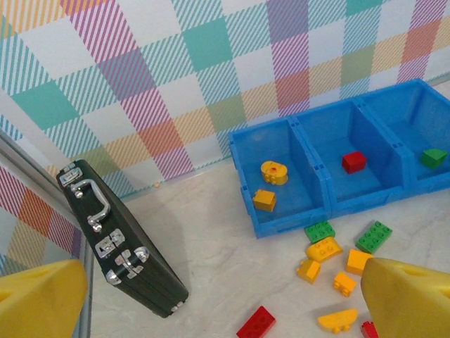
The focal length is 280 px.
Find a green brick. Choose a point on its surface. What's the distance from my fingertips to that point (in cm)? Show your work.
Where the fingertips would meet: at (223, 274), depth ≈ 9.3 cm
Green brick: at (434, 156), depth ≈ 57.2 cm
Forward = object depth − fingertip depth = 57.2 − 9.3 = 47.9 cm
Right of the fingertips ≈ 44.6 cm
Down from the fingertips ≈ -6.3 cm
Distance = √(forward² + right² + down²) = √(47.9² + 44.6² + (-6.3)²) = 65.8 cm
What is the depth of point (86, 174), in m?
0.508
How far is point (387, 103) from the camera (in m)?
0.652
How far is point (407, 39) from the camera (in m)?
0.683
